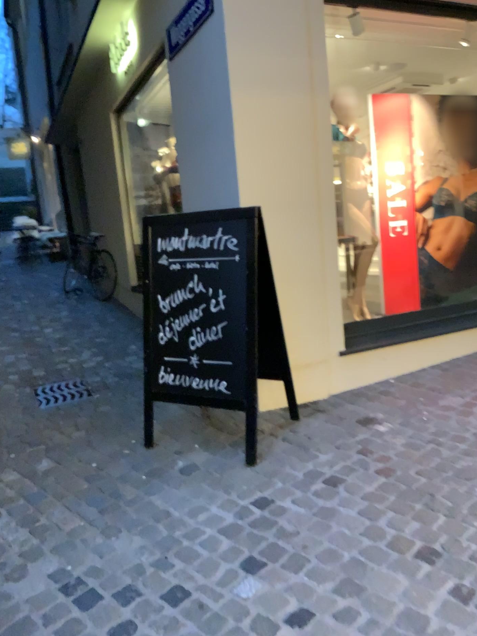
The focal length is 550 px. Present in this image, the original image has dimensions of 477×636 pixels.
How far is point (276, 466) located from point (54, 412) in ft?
5.47

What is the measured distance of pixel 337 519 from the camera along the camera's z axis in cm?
212

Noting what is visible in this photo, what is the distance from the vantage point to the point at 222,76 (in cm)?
306

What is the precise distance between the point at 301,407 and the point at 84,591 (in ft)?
5.82

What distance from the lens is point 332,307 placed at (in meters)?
3.45

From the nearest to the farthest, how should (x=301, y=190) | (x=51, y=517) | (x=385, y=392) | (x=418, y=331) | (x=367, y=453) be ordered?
1. (x=51, y=517)
2. (x=367, y=453)
3. (x=301, y=190)
4. (x=385, y=392)
5. (x=418, y=331)

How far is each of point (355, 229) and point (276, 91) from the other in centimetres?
135

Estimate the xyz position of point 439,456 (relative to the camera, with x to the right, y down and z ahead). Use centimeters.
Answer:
(94, 64, 256)

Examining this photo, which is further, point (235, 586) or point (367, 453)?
point (367, 453)

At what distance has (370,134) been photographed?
4367 millimetres

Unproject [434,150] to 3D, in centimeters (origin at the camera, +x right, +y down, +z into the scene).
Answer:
(166, -143, 463)

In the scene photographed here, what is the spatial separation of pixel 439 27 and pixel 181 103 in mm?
2008

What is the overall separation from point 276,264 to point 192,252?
644 millimetres

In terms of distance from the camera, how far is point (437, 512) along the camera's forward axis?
2.11m

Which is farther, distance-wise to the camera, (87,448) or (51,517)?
(87,448)

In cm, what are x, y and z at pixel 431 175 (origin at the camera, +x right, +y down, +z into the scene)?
(164, -121, 464)

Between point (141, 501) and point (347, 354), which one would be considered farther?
point (347, 354)

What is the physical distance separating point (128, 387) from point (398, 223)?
2.56m

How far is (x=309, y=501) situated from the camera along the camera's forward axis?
227 cm

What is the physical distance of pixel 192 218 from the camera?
2772mm

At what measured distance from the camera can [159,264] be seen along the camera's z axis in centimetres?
288

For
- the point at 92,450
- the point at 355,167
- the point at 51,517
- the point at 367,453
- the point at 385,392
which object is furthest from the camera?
the point at 355,167

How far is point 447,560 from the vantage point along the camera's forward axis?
6.01 ft
